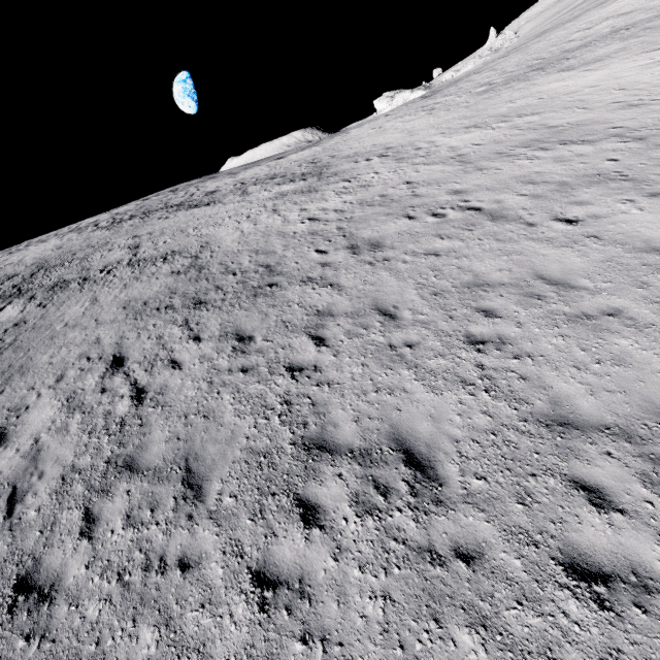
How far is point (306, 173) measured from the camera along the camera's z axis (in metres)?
24.5

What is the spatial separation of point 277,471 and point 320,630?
2.35 m

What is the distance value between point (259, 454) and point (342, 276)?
20.6 ft

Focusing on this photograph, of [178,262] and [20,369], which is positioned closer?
[20,369]

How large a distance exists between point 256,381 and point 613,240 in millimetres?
9841

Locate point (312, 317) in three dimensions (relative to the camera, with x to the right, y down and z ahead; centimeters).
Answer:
(-49, -37, 948)

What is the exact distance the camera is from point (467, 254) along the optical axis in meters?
9.89

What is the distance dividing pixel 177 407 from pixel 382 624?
5967 millimetres

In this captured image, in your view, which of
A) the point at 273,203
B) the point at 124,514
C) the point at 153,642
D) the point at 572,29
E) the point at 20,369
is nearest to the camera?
the point at 153,642

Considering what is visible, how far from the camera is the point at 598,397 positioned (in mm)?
5664

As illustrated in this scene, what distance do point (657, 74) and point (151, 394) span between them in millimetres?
24922

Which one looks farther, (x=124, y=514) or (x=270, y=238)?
(x=270, y=238)

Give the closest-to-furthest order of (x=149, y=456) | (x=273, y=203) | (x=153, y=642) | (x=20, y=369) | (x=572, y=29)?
(x=153, y=642)
(x=149, y=456)
(x=20, y=369)
(x=273, y=203)
(x=572, y=29)

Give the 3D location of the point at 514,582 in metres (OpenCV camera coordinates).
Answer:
(2.30, 3.15, 4.12)

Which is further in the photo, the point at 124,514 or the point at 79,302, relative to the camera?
the point at 79,302

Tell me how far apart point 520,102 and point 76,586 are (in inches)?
1076

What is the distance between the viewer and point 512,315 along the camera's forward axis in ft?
24.9

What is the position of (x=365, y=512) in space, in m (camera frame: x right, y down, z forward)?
(0.55, 2.83, 5.13)

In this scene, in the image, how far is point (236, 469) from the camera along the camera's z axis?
6211 millimetres

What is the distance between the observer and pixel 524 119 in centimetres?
1728

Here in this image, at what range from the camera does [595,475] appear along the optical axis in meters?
4.81

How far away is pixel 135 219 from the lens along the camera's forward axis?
109 feet

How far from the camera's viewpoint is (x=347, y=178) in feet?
64.3
